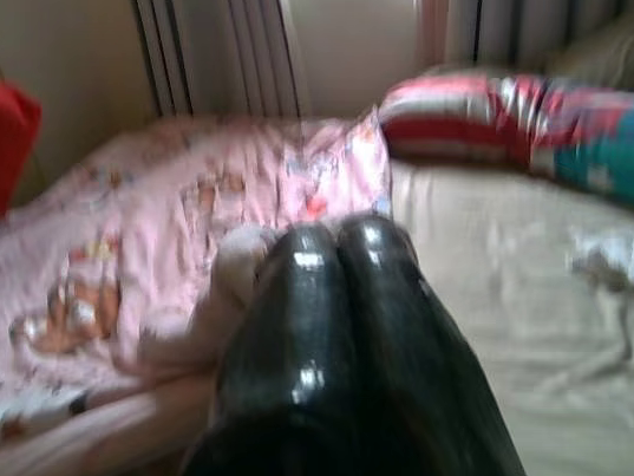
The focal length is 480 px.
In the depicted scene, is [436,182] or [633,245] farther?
[436,182]

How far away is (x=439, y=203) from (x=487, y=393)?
1003 millimetres

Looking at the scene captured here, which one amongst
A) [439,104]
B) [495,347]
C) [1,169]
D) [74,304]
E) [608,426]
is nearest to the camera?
[608,426]

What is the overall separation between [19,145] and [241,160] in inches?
21.70

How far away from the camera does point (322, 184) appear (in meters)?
1.126

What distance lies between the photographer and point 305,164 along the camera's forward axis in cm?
123.8

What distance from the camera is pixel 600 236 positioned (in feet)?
2.854

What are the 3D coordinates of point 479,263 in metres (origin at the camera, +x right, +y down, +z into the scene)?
(0.288, 0.046, 0.844)

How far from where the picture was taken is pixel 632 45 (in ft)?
3.664

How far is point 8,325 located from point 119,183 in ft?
1.750

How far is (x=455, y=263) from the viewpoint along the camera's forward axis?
33.47 inches

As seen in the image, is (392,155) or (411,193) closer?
(411,193)

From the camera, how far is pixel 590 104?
97.5 centimetres

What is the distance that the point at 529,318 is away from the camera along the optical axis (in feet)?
2.339

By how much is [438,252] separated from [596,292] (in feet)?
0.851

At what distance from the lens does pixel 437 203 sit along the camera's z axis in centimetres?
104.1

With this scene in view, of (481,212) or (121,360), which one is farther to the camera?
(481,212)

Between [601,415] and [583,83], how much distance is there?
3.144 ft

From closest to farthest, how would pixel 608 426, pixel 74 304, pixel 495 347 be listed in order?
pixel 608 426
pixel 495 347
pixel 74 304

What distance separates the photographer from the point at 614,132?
919mm

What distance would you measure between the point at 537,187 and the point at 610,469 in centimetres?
68.1

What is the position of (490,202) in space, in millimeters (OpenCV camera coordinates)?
(374, -77, 1022)

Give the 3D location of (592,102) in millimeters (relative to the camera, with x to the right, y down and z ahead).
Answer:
(574, -284, 978)
